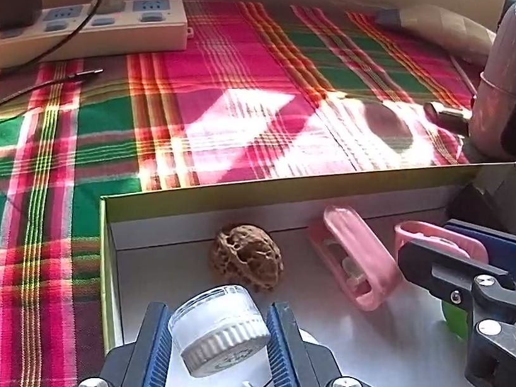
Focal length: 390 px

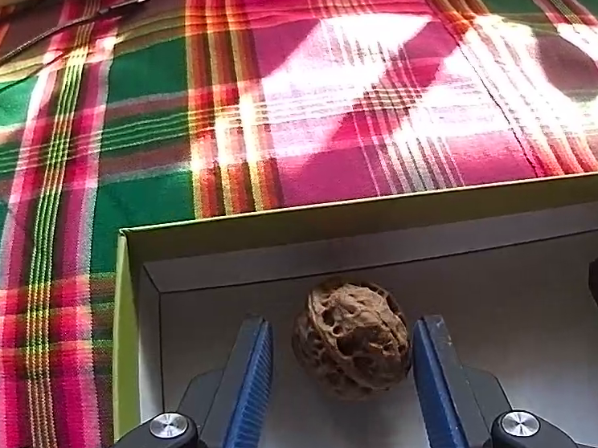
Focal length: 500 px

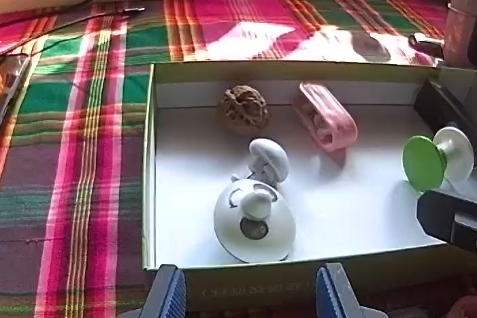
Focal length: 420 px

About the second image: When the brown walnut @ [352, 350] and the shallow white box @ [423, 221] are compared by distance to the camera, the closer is the brown walnut.
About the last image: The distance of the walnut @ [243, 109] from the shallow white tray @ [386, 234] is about ten centimetres.
